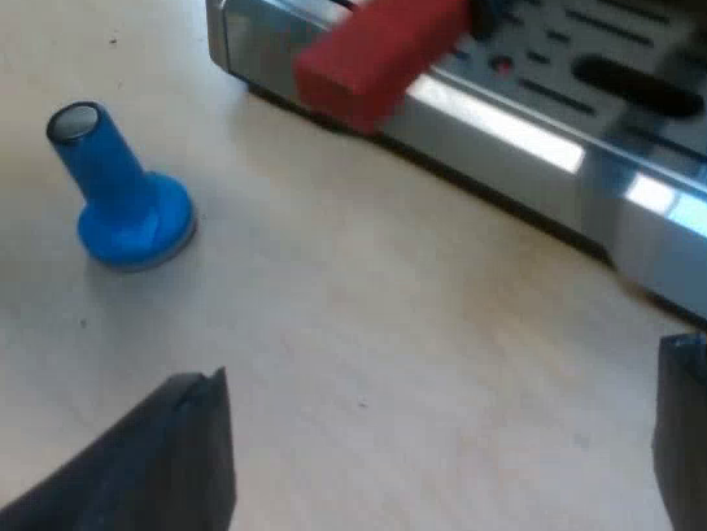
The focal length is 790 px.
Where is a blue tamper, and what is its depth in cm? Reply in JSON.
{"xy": [136, 220], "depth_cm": 34.5}
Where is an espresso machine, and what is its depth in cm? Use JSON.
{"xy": [641, 105], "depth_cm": 32.1}
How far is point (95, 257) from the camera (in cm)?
35.8
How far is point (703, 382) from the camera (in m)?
0.10
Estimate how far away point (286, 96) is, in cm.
39.9
